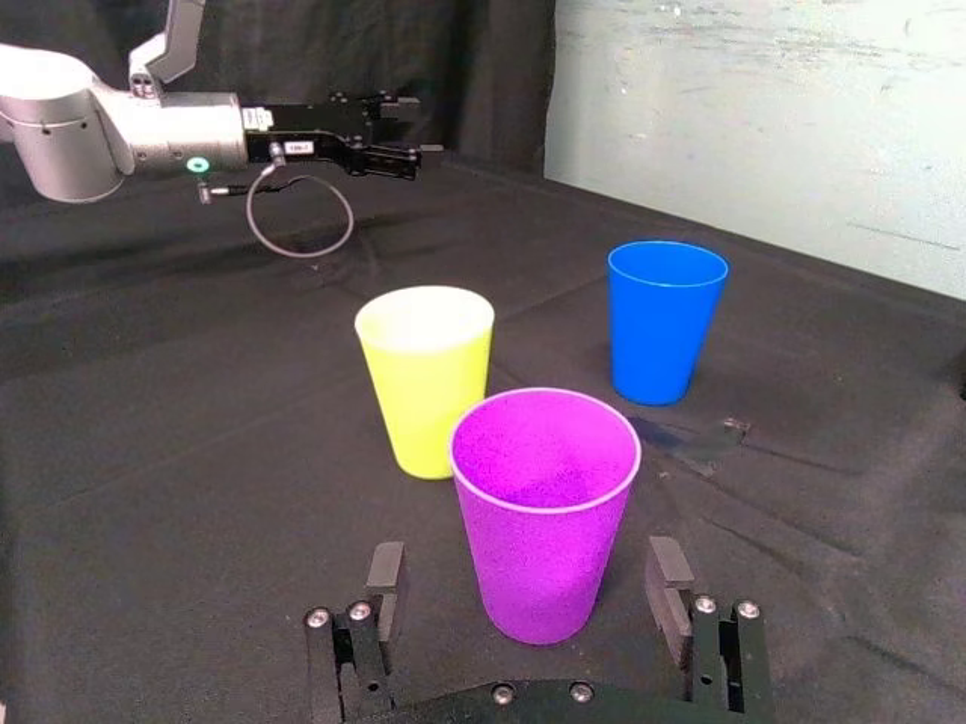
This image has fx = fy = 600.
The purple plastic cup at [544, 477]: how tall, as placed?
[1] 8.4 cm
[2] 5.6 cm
1
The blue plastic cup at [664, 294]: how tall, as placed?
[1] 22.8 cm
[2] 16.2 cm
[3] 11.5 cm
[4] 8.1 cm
4
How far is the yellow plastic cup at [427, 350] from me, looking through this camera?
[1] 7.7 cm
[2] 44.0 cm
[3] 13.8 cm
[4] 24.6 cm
4
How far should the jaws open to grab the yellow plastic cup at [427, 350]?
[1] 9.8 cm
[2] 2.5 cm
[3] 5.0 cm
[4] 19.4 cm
3
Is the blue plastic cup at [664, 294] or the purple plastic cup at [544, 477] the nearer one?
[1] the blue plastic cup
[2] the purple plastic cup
2
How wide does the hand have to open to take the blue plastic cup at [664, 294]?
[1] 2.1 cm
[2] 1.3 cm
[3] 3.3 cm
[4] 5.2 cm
4
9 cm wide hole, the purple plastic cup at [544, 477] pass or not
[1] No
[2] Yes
2
